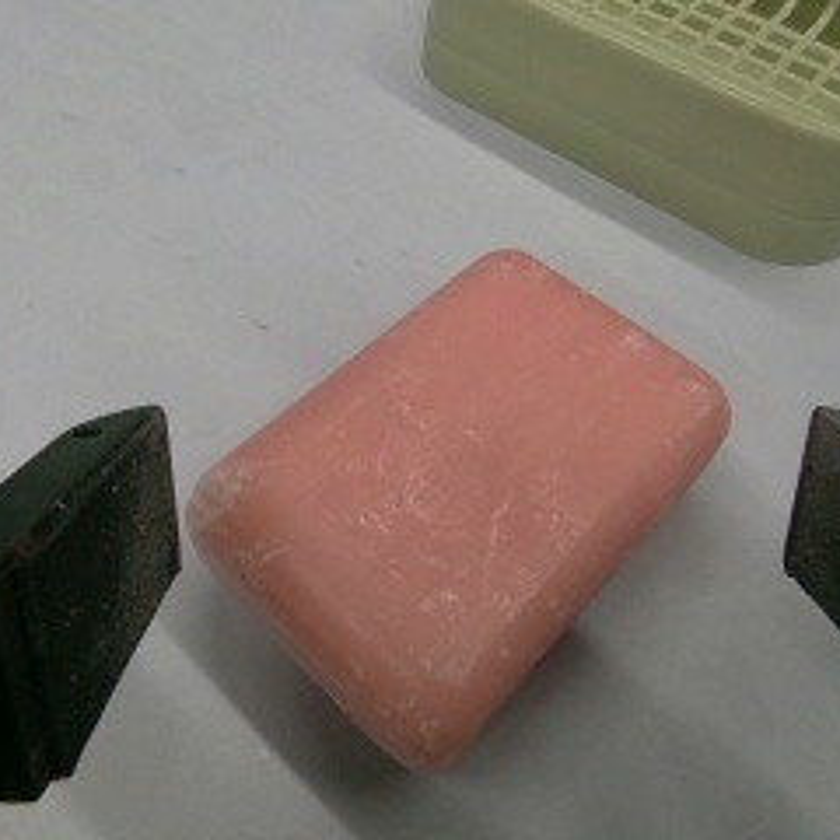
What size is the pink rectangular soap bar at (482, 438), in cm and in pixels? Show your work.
Physical size ~ 7.4 cm
Edges: (294, 659), (599, 303)
Size in pixels = sqrt((599 - 294)**2 + (659 - 303)**2) = 469 px
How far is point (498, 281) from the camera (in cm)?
12.9
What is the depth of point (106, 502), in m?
0.078
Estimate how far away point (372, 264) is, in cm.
17.1
